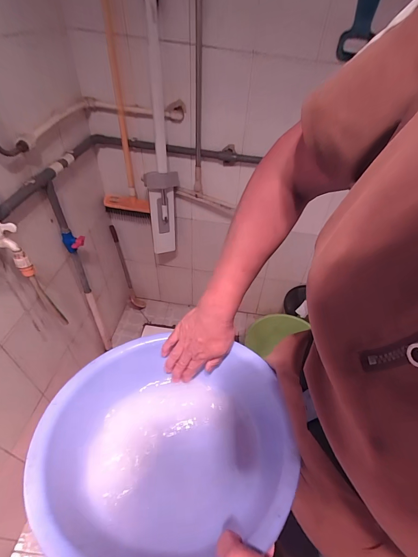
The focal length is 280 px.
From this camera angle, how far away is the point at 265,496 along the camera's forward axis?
1.159ft

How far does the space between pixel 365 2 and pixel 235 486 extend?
1.230 m

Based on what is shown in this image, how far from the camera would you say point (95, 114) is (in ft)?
3.625

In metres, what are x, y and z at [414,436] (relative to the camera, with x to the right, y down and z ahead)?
(0.115, 0.088, 0.140)

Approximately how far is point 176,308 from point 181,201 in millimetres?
669

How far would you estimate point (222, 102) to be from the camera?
113.3 centimetres

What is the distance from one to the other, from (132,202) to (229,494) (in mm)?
1145

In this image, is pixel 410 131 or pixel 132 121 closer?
pixel 410 131

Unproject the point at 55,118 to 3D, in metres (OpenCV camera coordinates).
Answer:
(-0.427, -0.436, 0.894)

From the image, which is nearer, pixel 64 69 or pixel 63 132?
pixel 63 132

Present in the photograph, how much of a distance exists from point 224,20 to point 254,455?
1.057 metres

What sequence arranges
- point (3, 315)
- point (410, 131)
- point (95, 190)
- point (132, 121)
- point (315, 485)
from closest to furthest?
1. point (410, 131)
2. point (315, 485)
3. point (3, 315)
4. point (132, 121)
5. point (95, 190)

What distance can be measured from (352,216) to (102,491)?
45.0 centimetres

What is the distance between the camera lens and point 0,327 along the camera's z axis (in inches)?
31.81

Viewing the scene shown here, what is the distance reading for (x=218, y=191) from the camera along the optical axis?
1200 millimetres

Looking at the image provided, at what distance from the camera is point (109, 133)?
1152 millimetres

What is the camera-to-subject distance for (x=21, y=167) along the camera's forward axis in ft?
2.751

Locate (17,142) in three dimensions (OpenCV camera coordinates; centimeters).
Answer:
(-48.7, -33.8, 81.7)

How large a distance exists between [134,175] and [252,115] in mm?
531

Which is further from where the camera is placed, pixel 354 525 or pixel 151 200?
pixel 151 200

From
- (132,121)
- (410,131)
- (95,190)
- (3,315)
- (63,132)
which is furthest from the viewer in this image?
(95,190)

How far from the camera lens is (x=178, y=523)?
33.6 cm

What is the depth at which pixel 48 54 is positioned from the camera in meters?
1.176
